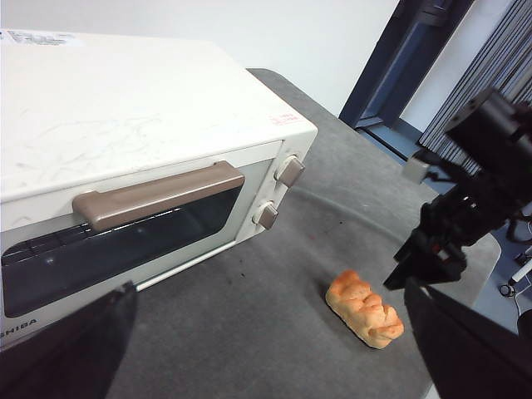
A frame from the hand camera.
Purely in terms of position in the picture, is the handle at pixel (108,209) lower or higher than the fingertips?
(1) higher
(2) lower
1
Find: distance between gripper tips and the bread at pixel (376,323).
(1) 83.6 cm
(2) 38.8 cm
2
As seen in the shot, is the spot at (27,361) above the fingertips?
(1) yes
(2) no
2
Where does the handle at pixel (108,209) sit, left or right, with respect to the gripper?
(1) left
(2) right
1
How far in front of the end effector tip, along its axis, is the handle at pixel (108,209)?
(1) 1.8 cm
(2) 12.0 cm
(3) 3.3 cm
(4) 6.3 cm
2
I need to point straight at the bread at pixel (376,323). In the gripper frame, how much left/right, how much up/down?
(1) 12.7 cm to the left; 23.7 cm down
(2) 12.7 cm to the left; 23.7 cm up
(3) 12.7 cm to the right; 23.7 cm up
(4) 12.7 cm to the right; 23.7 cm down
4
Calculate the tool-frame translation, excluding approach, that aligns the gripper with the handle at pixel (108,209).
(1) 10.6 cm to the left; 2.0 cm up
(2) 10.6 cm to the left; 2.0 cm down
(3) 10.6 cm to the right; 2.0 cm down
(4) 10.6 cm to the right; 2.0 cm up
2
